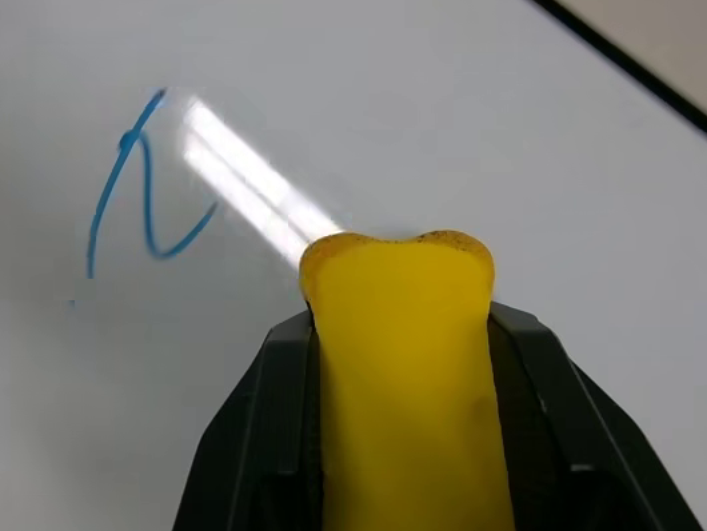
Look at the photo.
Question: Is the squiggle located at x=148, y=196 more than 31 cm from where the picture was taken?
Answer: No

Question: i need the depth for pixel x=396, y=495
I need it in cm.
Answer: 7.2 cm

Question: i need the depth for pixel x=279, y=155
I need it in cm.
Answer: 13.5 cm

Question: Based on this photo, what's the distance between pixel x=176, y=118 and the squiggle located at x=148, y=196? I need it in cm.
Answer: 2.2 cm

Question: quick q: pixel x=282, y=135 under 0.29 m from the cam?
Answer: Yes

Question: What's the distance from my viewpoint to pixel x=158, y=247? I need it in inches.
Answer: 5.2 in

